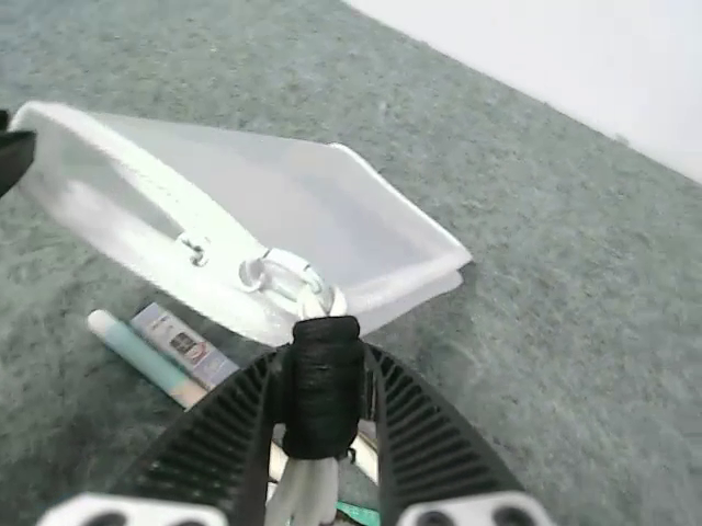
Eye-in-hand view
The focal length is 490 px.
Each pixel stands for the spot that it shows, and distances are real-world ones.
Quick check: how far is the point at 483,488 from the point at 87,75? 16.6 inches
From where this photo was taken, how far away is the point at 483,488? 3.3 inches
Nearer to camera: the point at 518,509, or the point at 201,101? the point at 518,509
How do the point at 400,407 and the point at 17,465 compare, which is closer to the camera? the point at 400,407
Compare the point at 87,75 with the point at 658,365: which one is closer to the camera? the point at 658,365
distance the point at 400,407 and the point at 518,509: 1.3 inches
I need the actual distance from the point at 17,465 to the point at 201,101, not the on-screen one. 10.8 inches
